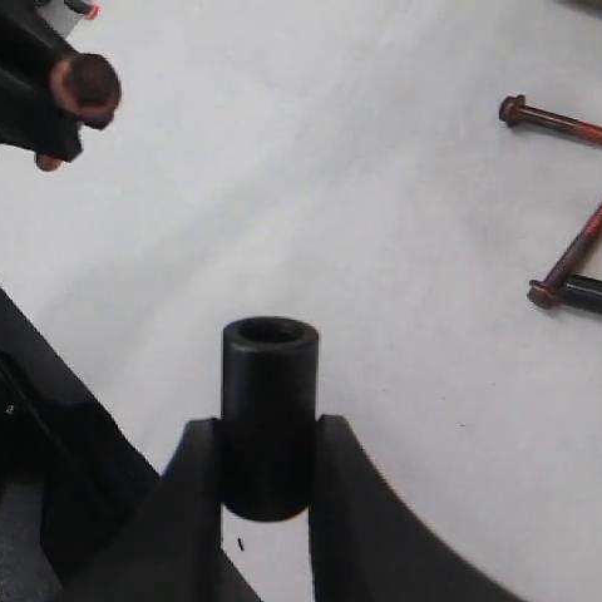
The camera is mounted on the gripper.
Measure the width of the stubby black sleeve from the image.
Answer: 1.7 centimetres
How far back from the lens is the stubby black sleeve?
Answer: 10.6 centimetres
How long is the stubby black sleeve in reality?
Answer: 3.8 centimetres
